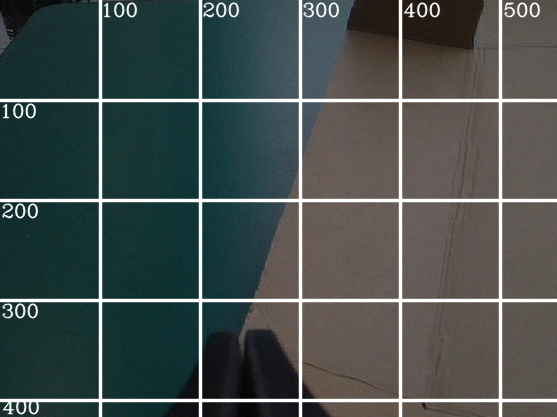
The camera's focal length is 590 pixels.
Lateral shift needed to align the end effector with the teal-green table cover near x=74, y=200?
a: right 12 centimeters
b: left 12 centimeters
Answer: b
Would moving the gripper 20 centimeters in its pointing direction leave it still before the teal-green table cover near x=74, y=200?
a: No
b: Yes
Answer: b
